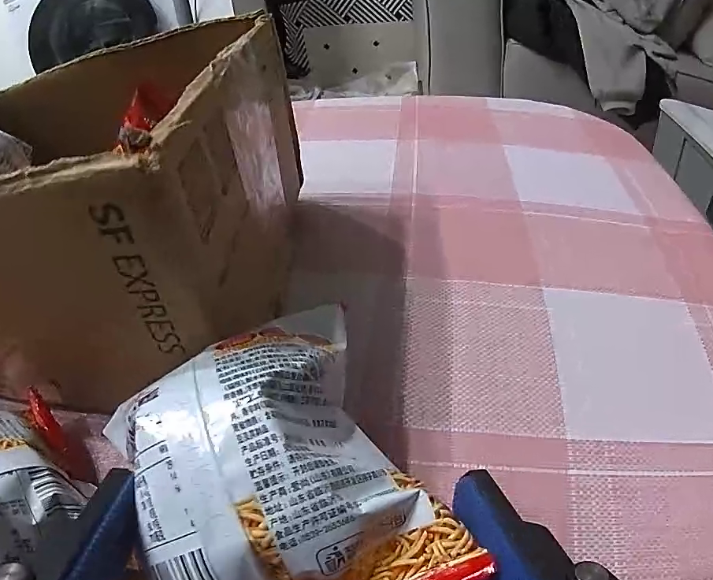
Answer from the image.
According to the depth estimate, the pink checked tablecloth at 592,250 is 26.4 centimetres from the camera.
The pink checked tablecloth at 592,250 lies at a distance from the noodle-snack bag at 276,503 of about 23.8 centimetres.
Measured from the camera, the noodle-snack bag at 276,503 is 10.2 centimetres away.
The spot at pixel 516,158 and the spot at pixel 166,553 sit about 35.2 centimetres from each other.
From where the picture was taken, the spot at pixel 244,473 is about 10.5 centimetres away.
